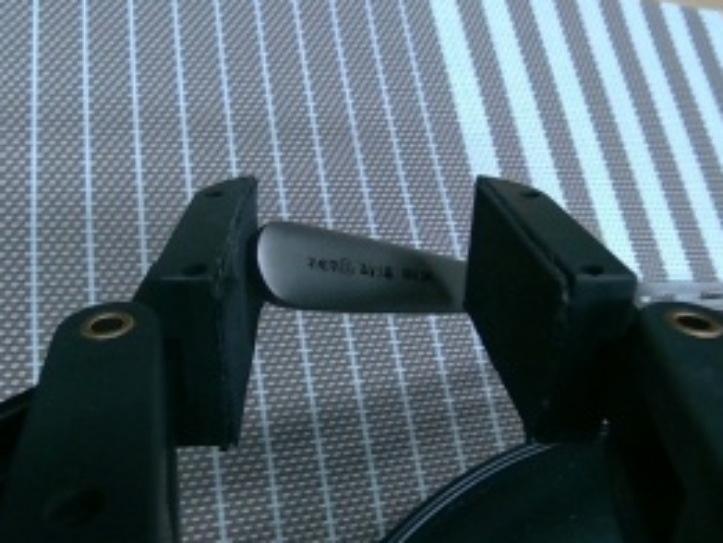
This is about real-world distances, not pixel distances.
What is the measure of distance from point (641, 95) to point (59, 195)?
0.673 ft

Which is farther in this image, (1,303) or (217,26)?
(217,26)

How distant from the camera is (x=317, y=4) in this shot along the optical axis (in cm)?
18.8

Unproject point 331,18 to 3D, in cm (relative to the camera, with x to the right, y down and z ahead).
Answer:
(-1.0, -8.1, 18.9)

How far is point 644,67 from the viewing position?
0.770ft

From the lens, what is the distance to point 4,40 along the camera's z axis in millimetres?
149

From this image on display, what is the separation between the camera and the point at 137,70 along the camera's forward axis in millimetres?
159

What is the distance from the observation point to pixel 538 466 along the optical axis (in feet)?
0.461

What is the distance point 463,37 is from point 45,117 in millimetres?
136

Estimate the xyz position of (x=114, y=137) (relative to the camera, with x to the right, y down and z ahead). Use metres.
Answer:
(-0.064, -0.035, 0.151)

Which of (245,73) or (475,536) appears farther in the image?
(245,73)

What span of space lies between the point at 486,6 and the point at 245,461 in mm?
174

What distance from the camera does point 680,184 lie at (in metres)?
0.220

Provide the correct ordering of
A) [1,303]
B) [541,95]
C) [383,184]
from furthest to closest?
[541,95] → [383,184] → [1,303]

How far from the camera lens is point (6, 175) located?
0.456ft

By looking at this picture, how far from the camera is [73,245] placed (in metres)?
0.140

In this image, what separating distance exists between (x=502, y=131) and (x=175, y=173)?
0.351ft

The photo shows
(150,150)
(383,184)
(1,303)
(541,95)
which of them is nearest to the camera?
(1,303)

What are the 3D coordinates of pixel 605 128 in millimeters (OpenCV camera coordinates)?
(87, -51, 216)

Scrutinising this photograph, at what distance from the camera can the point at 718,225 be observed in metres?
0.220

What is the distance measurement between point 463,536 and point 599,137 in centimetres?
14.5

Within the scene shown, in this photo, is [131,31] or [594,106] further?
[594,106]

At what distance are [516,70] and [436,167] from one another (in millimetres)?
56
